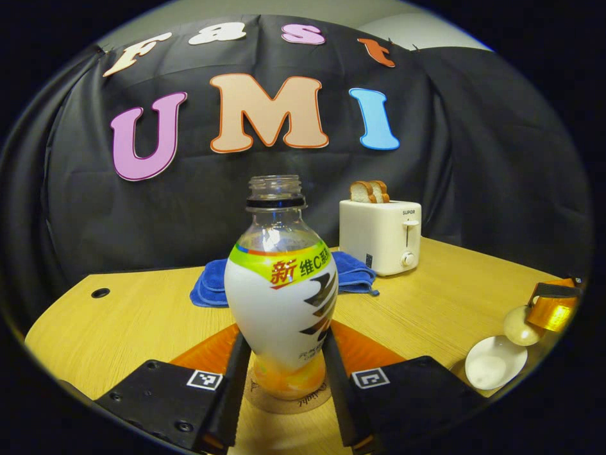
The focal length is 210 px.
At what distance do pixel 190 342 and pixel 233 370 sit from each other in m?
0.204

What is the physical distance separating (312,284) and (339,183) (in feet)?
2.019

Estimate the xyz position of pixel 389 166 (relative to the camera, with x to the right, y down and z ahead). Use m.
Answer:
(0.329, -0.259, 0.694)

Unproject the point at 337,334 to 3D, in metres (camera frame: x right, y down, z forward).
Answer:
(0.023, 0.074, 0.110)

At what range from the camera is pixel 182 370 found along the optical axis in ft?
0.187

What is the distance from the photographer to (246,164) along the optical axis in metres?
0.553

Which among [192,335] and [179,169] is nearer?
[192,335]

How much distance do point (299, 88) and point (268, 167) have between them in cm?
35.0

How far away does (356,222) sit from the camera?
480 mm

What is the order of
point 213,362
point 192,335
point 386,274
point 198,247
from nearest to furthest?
point 213,362 < point 192,335 < point 386,274 < point 198,247

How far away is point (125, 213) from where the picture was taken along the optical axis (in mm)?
442

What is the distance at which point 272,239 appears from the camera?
89 millimetres

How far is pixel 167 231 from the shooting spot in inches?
19.90

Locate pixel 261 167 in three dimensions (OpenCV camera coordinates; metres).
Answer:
(-0.118, -0.200, 0.571)

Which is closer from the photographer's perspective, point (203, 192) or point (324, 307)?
point (324, 307)

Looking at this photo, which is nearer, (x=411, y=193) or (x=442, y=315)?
(x=442, y=315)

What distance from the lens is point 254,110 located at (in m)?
0.514

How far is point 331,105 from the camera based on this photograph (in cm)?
60.0

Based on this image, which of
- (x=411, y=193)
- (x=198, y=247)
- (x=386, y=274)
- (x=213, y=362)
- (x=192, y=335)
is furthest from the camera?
(x=411, y=193)

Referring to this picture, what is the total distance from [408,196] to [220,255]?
29.16 inches

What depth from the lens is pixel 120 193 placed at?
1.400 ft

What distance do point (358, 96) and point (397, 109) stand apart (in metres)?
0.197

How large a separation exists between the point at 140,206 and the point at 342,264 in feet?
1.930
